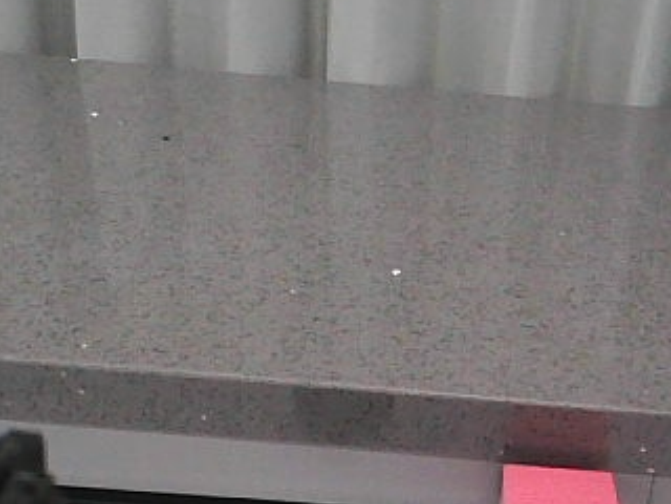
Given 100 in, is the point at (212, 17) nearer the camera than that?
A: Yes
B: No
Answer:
A
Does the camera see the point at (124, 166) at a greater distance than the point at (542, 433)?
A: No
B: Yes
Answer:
B
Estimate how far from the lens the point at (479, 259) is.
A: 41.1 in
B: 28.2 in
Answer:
B
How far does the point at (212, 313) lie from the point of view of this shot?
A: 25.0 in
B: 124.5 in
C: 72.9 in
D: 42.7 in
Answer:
A
